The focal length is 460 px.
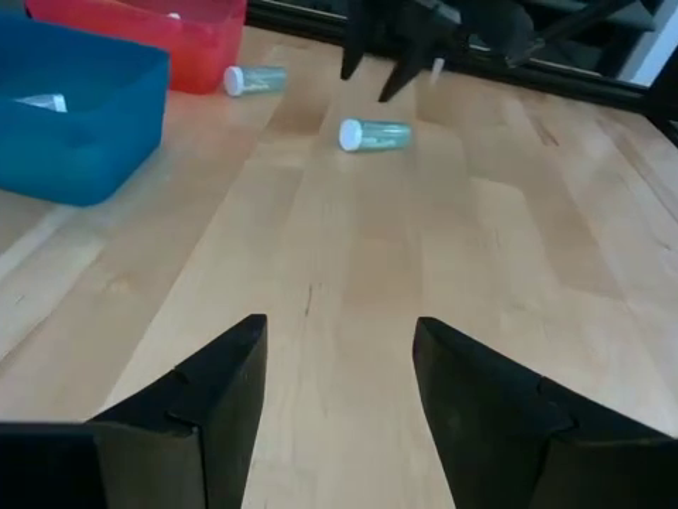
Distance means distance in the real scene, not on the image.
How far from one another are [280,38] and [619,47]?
75.3 centimetres

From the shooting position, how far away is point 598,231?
15.32 inches

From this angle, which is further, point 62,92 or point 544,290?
point 62,92

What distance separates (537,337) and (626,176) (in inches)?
12.20

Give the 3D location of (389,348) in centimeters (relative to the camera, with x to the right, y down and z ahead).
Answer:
(2.6, 5.0, 24.3)

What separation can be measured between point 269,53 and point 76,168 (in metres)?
0.387

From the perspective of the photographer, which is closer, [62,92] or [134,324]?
[134,324]

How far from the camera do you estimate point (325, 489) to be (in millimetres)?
178

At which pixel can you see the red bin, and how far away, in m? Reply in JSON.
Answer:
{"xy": [198, 51], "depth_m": 0.413}

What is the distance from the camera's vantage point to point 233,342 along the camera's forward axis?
0.086m

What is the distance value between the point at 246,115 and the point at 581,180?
0.328m

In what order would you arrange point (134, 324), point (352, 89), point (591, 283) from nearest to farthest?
point (134, 324), point (591, 283), point (352, 89)

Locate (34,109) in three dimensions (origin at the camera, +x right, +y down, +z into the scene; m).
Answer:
(-0.162, -0.077, 0.229)

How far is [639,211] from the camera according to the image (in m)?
0.433

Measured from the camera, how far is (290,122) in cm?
43.3

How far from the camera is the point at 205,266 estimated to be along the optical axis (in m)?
0.260

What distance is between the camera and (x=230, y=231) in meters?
0.290

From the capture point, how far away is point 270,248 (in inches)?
11.27
